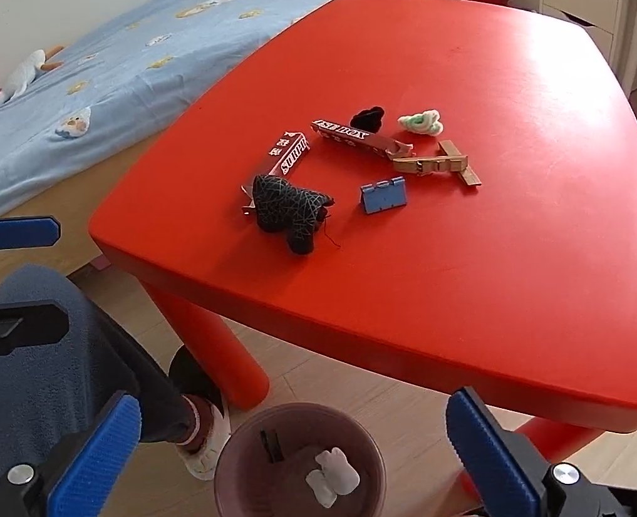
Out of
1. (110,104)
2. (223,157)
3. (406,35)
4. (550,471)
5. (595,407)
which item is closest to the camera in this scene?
(550,471)

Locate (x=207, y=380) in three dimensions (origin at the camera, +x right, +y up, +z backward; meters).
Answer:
(-0.193, -0.211, -0.629)

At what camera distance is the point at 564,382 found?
0.17 metres

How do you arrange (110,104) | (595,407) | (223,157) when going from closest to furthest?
(595,407) → (223,157) → (110,104)

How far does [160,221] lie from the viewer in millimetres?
307

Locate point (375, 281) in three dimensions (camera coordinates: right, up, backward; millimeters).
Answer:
(35, -14, -237)

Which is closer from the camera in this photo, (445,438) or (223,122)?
(223,122)

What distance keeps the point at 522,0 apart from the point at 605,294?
220.9cm

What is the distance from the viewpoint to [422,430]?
599 mm

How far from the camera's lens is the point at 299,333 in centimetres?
24.6

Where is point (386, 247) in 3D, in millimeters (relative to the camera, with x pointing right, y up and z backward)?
(45, 8, -252)

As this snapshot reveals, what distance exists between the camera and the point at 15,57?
3.683 feet

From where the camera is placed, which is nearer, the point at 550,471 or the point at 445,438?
the point at 550,471

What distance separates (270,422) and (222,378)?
0.497 feet

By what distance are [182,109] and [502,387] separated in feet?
2.37

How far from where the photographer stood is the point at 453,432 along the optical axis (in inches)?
4.02

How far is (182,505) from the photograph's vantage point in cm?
55.7

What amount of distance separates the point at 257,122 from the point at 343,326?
0.25m

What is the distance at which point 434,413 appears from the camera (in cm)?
61.4

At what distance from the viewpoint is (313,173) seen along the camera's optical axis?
1.025 feet

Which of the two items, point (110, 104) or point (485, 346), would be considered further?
point (110, 104)

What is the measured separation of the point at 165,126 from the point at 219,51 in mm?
191

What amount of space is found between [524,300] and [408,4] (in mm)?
631
